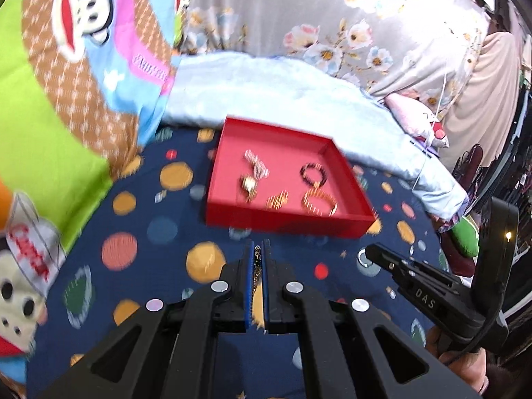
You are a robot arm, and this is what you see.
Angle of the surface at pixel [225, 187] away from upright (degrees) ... 89
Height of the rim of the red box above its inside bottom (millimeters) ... 47
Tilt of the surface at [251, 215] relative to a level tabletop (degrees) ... 90
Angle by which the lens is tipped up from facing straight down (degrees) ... 47
